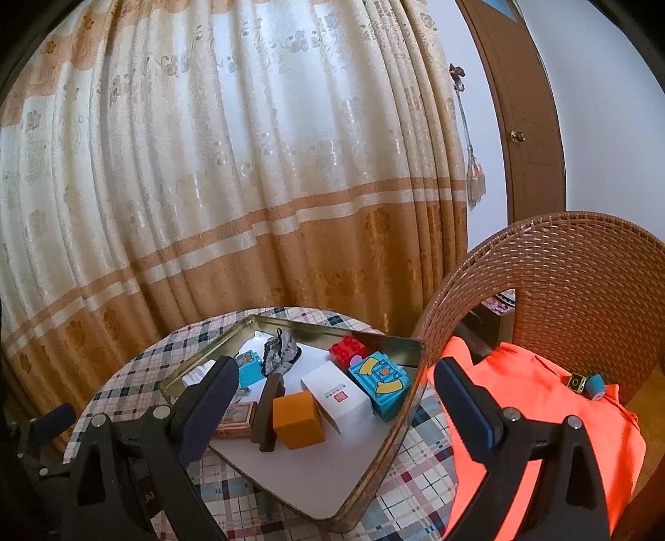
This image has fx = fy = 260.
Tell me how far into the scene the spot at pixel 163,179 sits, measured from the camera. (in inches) 16 in
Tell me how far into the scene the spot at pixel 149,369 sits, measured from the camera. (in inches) 15 in
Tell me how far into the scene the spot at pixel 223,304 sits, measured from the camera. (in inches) 22 in
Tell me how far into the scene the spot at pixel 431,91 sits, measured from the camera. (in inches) 20 in
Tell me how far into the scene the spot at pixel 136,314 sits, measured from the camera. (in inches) 19 in
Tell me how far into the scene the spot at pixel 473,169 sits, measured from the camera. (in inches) 31 in
